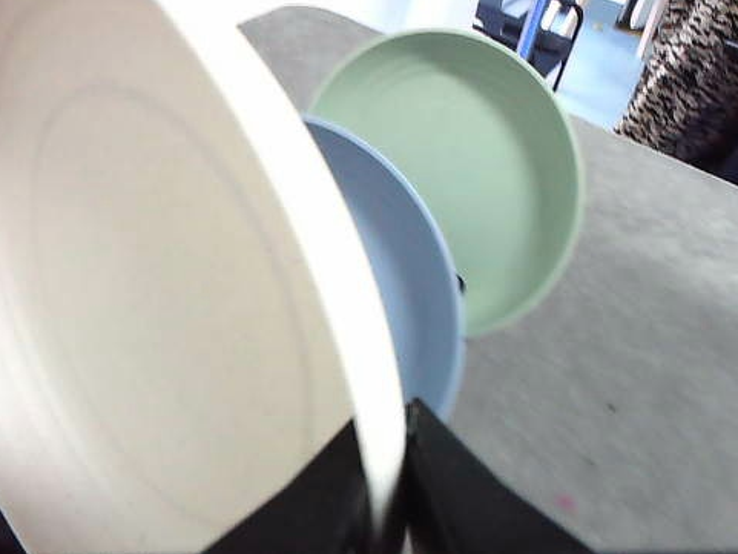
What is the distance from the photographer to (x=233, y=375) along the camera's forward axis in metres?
0.163

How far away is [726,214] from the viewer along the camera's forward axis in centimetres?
67.8

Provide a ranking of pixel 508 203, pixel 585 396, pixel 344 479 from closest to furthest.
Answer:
pixel 344 479 → pixel 508 203 → pixel 585 396

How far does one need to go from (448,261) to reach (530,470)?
0.635 ft

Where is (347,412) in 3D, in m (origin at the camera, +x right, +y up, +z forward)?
(-0.004, -0.027, 0.140)

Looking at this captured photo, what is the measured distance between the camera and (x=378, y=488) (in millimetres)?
101

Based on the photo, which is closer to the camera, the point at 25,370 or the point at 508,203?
the point at 25,370

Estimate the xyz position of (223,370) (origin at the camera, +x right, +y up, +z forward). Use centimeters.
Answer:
(-3.4, -2.2, 16.5)

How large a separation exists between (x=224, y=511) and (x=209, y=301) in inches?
2.22

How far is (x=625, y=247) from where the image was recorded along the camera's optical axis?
614mm

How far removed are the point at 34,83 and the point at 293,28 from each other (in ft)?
2.303

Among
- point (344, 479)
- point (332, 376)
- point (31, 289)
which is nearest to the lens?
point (344, 479)

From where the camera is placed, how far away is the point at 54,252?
19.2 centimetres

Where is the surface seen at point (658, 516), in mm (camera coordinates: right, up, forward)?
(177, -146, 420)

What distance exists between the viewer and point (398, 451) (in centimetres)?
10.4

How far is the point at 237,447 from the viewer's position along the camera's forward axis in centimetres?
16.9

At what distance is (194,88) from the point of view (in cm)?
13.8

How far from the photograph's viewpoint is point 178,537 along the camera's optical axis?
18.9cm

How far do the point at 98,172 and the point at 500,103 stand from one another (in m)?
0.315

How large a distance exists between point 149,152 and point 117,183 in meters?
0.016

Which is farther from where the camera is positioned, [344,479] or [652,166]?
[652,166]

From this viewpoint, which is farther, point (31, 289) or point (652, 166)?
point (652, 166)

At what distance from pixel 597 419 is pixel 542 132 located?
19.7cm
